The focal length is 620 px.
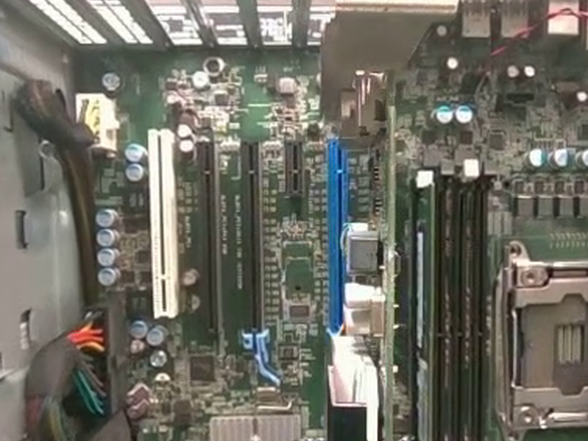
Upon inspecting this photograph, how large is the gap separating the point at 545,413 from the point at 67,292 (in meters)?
0.237

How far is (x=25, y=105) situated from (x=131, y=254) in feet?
0.292

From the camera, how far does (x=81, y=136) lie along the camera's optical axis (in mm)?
248

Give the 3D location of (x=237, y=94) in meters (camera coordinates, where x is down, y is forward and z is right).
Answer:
(-0.059, 0.298, -0.026)

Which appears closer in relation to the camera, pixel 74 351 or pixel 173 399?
pixel 74 351

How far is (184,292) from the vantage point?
0.296 m

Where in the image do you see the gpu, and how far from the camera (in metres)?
[354, 435], 0.121 metres

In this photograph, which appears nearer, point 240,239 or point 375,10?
point 375,10

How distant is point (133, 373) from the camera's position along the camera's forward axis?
0.295 m

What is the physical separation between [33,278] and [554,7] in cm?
24.8

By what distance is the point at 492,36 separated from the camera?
290mm

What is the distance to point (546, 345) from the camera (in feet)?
0.967

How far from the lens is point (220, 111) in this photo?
11.74 inches

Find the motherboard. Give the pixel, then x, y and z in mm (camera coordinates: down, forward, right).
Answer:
(283, 278), at (28, 297, -5)

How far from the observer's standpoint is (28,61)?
25.1 cm

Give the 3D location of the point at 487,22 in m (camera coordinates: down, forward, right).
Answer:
(-0.090, 0.283, 0.089)

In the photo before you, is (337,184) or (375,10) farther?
(337,184)

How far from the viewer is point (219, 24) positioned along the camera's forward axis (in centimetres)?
26.2

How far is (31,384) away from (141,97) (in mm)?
139
